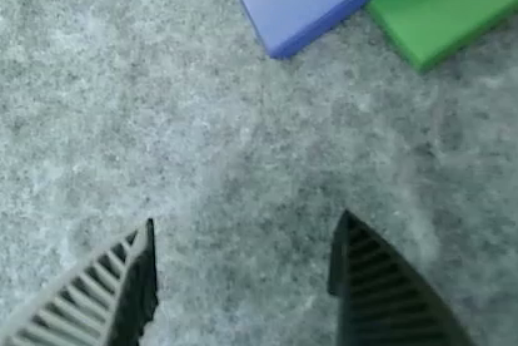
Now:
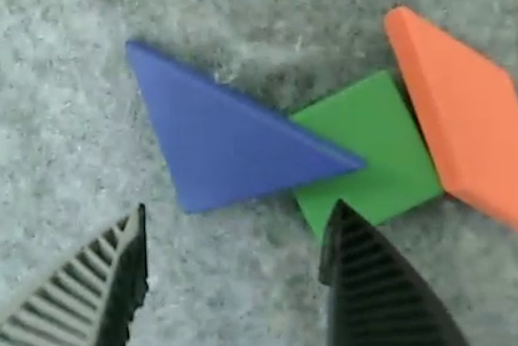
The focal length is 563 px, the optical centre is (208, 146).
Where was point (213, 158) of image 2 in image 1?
out of view
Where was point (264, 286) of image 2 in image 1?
[365, 130]
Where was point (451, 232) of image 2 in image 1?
out of view
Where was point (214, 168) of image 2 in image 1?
out of view
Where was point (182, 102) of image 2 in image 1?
out of view
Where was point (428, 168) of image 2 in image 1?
out of view
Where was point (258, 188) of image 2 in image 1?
out of view
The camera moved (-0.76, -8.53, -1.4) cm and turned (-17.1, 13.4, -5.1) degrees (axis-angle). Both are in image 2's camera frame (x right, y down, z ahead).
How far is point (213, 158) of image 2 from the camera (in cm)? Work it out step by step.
Match in image 1: out of view, so can't triangulate
Estimated depth: about 14.3 cm
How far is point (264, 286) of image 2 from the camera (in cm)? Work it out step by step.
Match in image 1: (365, 130)
Lens distortion: small
Without the rotation = (365, 130) rotated by (17.1, -13.4, 5.1) degrees = (241, -33)
Shift in y = -33 - 286 = -319 px
Pixels from centre = -33 - 146 = -179 px
Depth = (focal length * move down - pixels from centre * move ahead) / shift = (563 * (-8.53) - (-179) * (-1.4)) / (-319) = (-4802.39 - 250.6) / (-319) = -5052.99 / (-319) = 15.8 cm
